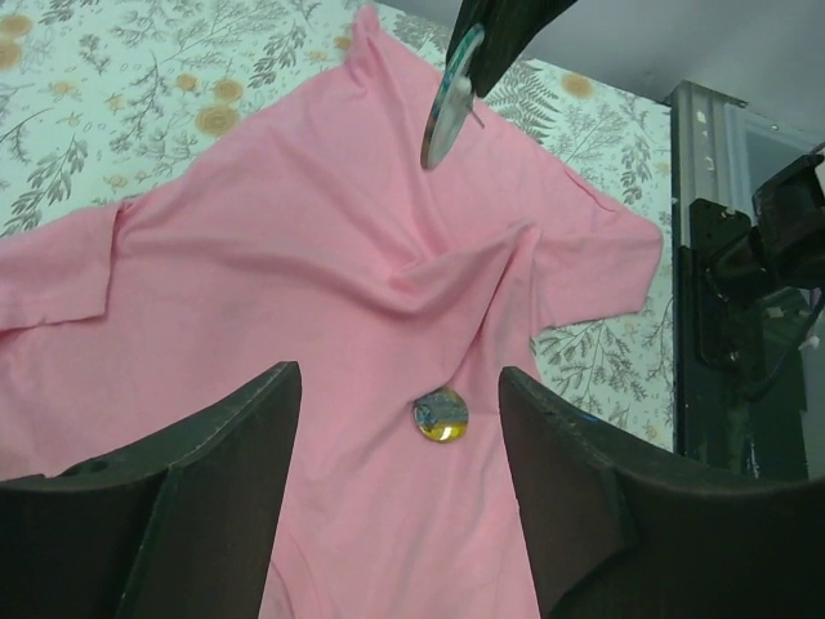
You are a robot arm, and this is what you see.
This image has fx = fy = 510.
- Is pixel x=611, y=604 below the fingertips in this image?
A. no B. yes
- B
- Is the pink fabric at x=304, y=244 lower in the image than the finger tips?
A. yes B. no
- B
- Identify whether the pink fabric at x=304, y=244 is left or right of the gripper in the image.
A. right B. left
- B
